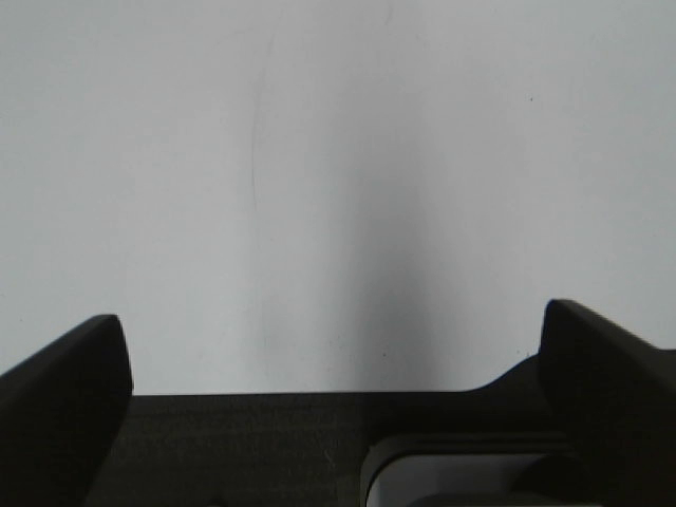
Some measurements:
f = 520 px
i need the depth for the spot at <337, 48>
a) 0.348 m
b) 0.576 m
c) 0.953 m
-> a
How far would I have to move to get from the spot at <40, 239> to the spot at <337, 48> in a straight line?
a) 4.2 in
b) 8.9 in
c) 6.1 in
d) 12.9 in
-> b
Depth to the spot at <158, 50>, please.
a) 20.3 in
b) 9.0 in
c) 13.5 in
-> c
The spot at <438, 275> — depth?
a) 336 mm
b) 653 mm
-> a
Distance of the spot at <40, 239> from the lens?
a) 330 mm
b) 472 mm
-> a
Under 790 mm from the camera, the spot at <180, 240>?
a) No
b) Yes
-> b
